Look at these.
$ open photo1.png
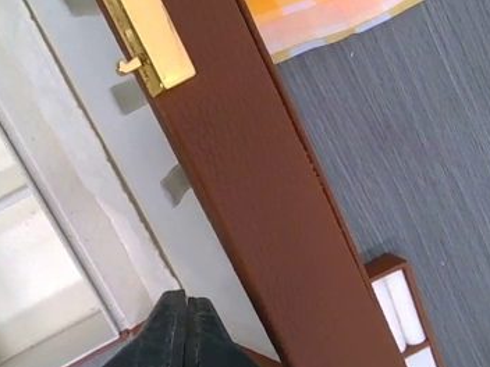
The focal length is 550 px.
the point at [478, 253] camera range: 39.0 centimeters
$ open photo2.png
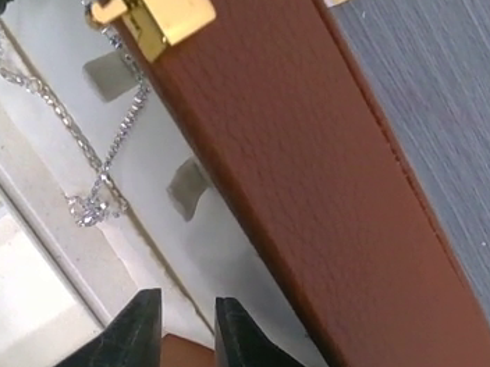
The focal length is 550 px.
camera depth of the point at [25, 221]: 22.1 centimeters
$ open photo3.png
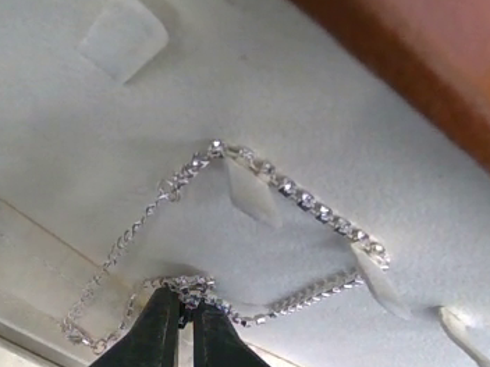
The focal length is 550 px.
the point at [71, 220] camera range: 13.0 centimeters
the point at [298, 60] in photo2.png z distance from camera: 7.7 centimeters
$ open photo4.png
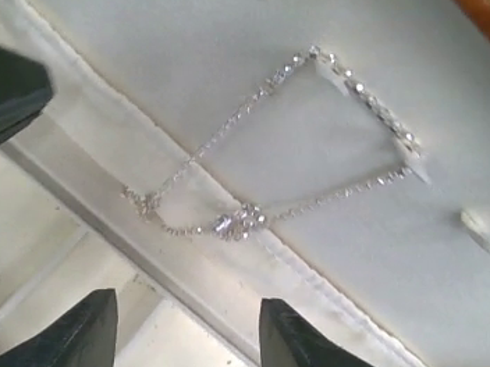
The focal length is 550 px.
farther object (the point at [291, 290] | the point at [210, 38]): the point at [291, 290]
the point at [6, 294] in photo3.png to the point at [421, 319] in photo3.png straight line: 11.8 centimeters
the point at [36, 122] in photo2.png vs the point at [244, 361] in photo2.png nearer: the point at [244, 361] in photo2.png
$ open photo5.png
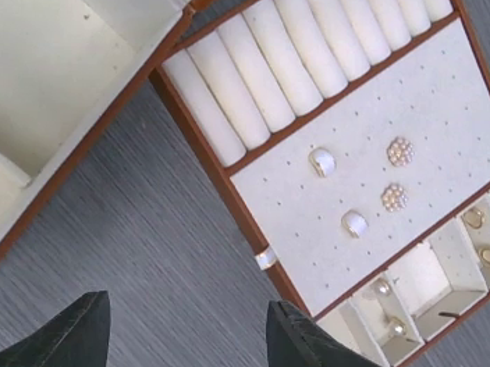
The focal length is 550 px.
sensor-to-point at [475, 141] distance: 30.9 centimeters
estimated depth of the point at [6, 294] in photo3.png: 15.8 centimeters
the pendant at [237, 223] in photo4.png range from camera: 19.9 centimeters
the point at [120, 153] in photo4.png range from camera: 20.7 centimeters
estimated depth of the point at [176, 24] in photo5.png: 20.4 centimeters
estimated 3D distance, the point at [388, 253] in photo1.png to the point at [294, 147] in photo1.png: 27.4 centimeters
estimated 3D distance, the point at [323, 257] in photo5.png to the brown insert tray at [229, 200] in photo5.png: 5.7 centimeters
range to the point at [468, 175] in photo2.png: 33.4 centimeters
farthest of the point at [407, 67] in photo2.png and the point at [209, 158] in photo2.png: the point at [407, 67] in photo2.png
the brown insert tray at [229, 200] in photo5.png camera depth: 27.2 centimeters
